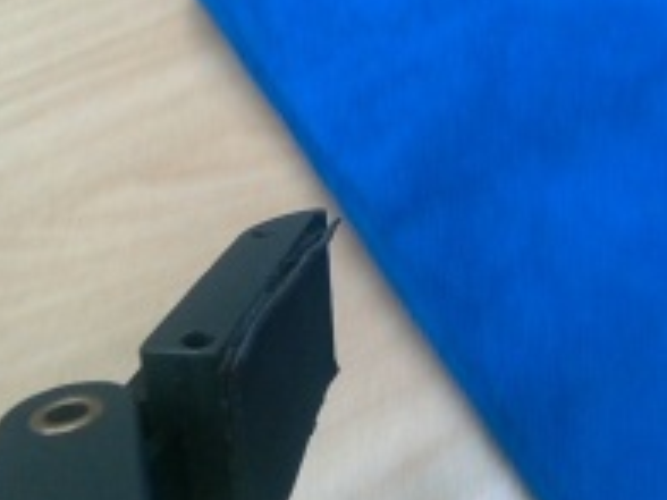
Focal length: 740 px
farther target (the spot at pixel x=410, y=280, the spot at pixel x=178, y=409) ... The spot at pixel x=410, y=280
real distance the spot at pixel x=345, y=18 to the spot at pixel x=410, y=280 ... 9.2cm
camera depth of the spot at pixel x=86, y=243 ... 19.4cm
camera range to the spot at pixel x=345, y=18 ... 22.0cm
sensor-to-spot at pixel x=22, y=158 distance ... 21.4cm
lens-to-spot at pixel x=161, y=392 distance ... 7.3cm
